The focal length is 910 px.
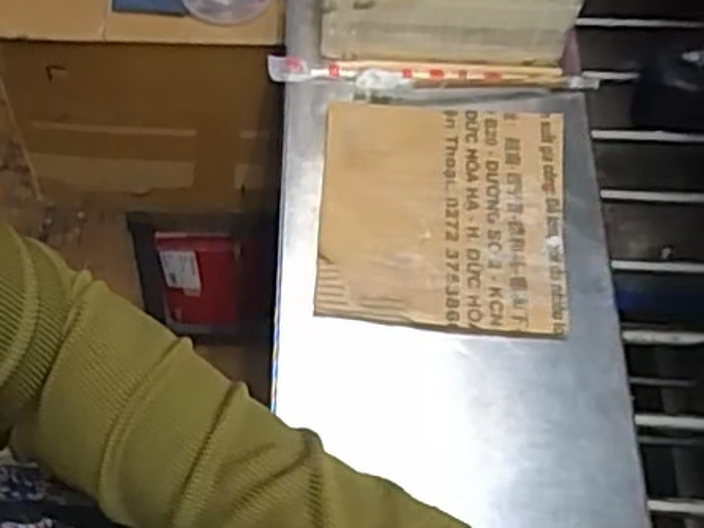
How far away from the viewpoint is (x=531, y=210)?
70.6 cm

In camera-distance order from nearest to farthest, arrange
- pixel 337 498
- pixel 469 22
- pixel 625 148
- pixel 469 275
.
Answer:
pixel 337 498 → pixel 469 275 → pixel 469 22 → pixel 625 148

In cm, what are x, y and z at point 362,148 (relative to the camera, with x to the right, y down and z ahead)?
(0.6, -8.8, 72.2)

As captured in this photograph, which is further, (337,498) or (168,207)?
(168,207)

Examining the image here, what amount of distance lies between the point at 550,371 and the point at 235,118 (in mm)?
496

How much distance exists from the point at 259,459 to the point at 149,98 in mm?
712

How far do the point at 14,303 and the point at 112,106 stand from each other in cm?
70.6

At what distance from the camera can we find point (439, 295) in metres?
0.662

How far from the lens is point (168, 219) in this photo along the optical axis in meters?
1.169

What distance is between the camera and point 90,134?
3.321 feet

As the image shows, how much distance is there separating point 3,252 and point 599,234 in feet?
1.659

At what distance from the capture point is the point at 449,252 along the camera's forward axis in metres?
0.680

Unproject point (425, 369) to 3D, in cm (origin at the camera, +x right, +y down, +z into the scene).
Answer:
(4.8, 7.3, 63.4)

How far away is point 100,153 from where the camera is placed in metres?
1.038

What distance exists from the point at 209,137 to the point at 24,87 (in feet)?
0.677

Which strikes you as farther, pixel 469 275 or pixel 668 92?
pixel 668 92

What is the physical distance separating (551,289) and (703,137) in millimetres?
252

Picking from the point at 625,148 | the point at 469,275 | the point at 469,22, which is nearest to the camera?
the point at 469,275

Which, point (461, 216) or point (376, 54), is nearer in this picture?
point (461, 216)

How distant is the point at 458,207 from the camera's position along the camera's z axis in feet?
2.296

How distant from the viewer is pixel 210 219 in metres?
1.225

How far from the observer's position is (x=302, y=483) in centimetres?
30.5

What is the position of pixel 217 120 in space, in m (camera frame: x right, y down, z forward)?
(-0.148, -0.155, 0.995)
